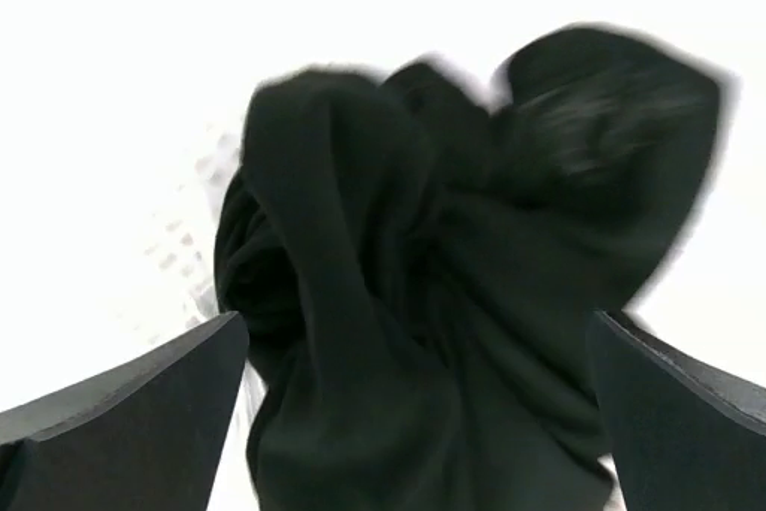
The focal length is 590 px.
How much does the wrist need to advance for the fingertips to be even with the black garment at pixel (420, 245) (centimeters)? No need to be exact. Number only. 8
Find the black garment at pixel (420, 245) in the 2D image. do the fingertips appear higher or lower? lower
